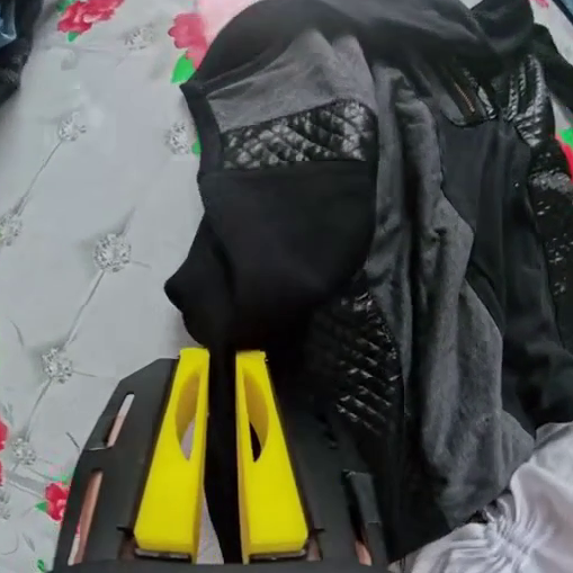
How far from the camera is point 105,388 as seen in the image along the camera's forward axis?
240 mm

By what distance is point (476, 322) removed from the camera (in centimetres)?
26.0

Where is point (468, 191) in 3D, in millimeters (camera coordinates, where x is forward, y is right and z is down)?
(264, 165, -90)

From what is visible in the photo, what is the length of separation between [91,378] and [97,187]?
6.80 inches

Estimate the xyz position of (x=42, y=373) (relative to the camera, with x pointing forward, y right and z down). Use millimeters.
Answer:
(230, -227, 73)

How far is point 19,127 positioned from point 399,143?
358mm

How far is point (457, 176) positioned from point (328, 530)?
0.295 metres

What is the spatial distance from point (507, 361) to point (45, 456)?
0.490 m

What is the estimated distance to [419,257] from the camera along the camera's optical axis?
259mm

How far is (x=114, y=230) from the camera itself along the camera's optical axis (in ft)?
0.803

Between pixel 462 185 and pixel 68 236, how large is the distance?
1.147 feet

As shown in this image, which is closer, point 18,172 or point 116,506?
point 116,506

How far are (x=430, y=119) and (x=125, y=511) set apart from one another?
0.332 meters

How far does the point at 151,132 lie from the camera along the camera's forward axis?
25.2cm

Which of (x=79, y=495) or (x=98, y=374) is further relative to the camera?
(x=98, y=374)

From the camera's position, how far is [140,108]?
9.86 inches

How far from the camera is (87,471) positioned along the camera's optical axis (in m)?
0.057

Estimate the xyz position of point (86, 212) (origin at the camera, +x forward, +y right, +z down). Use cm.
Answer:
(24.1, -17.0, -7.3)

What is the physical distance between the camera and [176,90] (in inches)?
10.07

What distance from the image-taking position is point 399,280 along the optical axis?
0.259 m

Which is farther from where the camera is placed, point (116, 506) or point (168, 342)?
point (168, 342)
